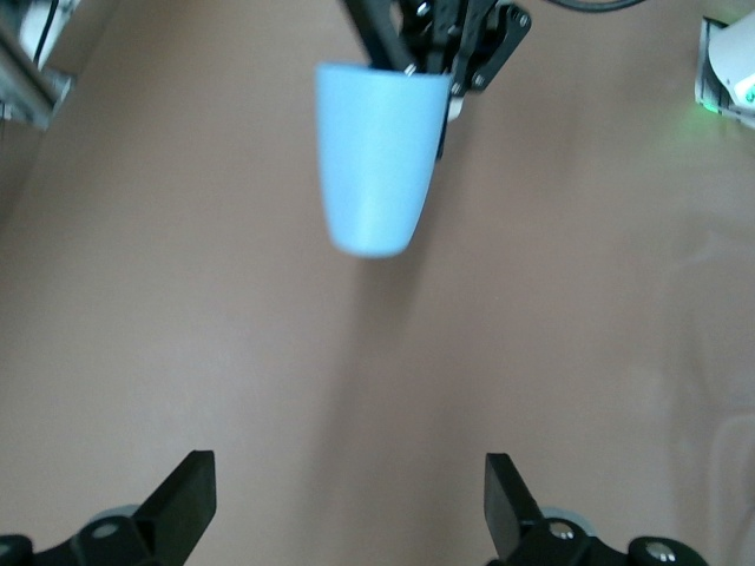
the small light-blue plastic cup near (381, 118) offset left or right of the fingertips ... 0.010 meters right
axial distance tip to the small light-blue plastic cup ... 0.153 meters
Camera frame vertical offset sign from the gripper axis for the small light-blue plastic cup ... up
